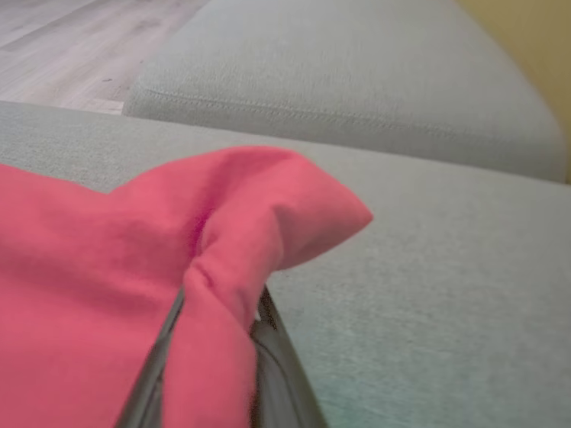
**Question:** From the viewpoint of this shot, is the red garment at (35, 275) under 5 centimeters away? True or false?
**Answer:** False.

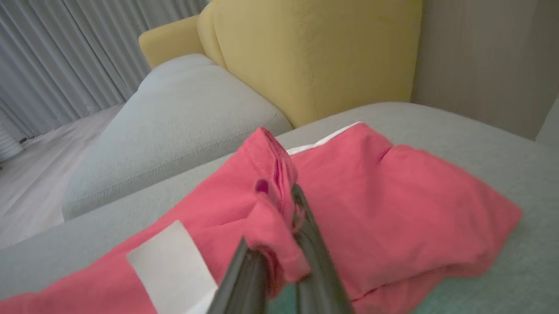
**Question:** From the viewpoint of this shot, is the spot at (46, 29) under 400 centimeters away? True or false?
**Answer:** True.

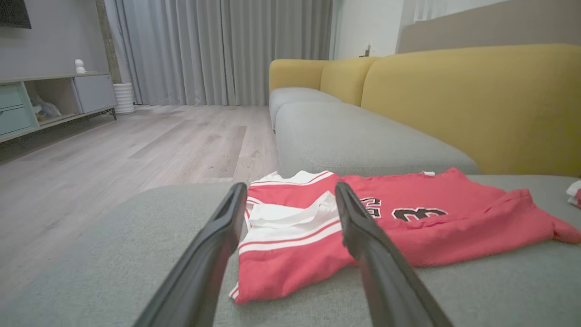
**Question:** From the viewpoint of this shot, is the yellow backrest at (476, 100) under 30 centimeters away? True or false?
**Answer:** False.

